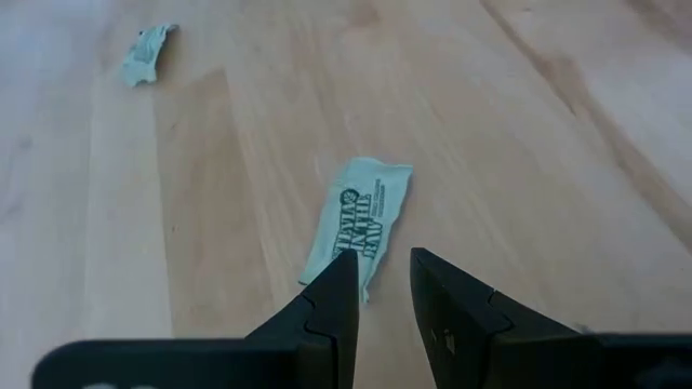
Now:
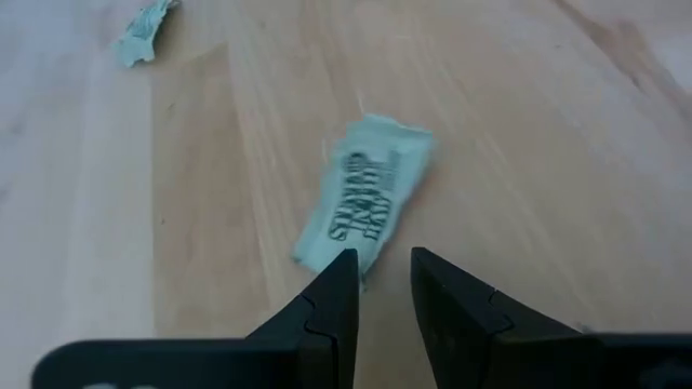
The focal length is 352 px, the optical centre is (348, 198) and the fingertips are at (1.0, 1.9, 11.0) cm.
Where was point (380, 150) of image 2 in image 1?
[369, 185]
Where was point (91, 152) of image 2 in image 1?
[100, 167]
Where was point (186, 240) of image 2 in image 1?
[195, 249]
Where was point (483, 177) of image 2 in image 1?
[454, 194]
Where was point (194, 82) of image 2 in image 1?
[194, 103]
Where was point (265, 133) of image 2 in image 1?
[264, 153]
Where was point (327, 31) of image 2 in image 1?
[316, 62]
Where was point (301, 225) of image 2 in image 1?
[307, 250]
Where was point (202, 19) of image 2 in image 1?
[199, 45]
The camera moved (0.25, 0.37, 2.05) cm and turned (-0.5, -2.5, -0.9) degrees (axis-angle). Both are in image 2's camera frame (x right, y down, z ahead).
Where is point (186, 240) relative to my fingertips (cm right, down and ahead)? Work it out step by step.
In image 1: (195, 249)
Lens distortion: small
Corrected for the turn = (195, 249) rotated by (0.5, 2.5, 0.9) degrees = (212, 243)
Shift in x = 212 - 186 = 26 px
Pixels from centre = 212 - 348 = -136 px
Depth = (focal length · move right - pixels from centre · move ahead) / shift = (352 · 0.25 - (-136) · 2.05) / 26 = (88 - (-278.8)) / 26 = 366.8 / 26 = 14.1 cm
Right of the camera = (x - centre x) · depth / focal length = (186 - 348) · 14.1 / 352 = -6.5 cm
Down from the camera = (y - centre y) · depth / focal length = (240 - 198) · 14.1 / 352 = 1.7 cm
From the fingertips = (right, down, depth) - fingertips = (-6.5, 1.7, 14.1) - (1.0, 1.9, 11.0) = (-7.5, -0.2, 3.1) cm
Between the fingers? no
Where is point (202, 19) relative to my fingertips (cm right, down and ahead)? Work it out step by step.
In image 1: (199, 45)
Lens distortion: small
Corrected for the turn = (199, 45) rotated by (0.5, 2.5, 0.9) degrees = (219, 42)
Shift in y = 42 - 19 = 23 px
Pixels from centre = 42 - 198 = -156 px
Depth = (focal length · move down - pixels from centre · move ahead) / shift = (352 · 0.37 - (-156) · 2.05) / 23 = (130.24 - (-319.8)) / 23 = 450.04 / 23 = 19.6 cm
Right of the camera ≈ -8.3 cm
Down from the camera ≈ -10.1 cm
From the fingertips = (right, down, depth) - fingertips = (-8.3, -10.1, 19.6) - (1.0, 1.9, 11.0) = (-9.3, -12.0, 8.6) cm
Between the fingers? no
